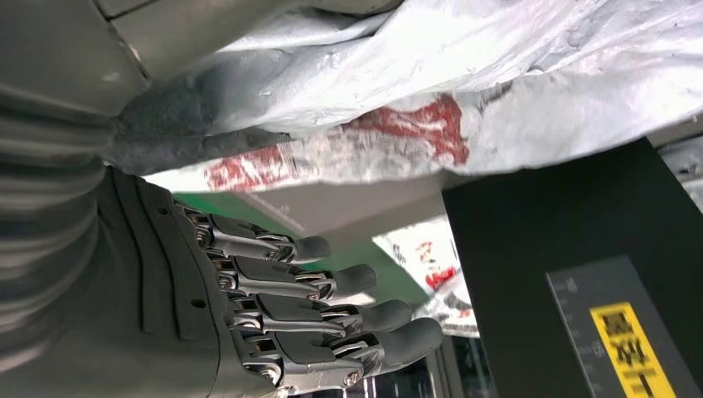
Which is closer to where the photo was taken from, the point at (666, 177) or the point at (448, 251)? Answer: point at (666, 177)
how far the point at (666, 177) from the point at (448, 251)
(in centimetres) Answer: 21
